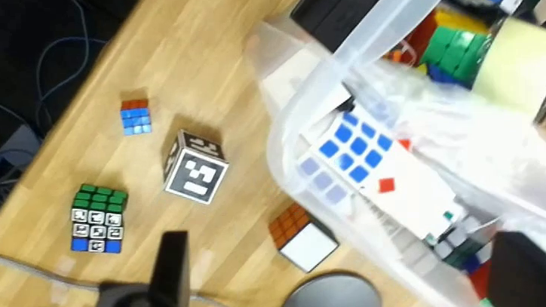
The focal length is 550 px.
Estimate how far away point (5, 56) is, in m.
1.249
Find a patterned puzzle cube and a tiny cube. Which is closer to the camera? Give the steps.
Patterned puzzle cube: pixel (136, 112), depth ~ 58.5 cm
Tiny cube: pixel (303, 237), depth ~ 65.8 cm
Compare the depths: 58.5 < 65.8
Closer: patterned puzzle cube
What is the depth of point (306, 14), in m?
0.392
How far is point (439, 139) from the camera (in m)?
0.472
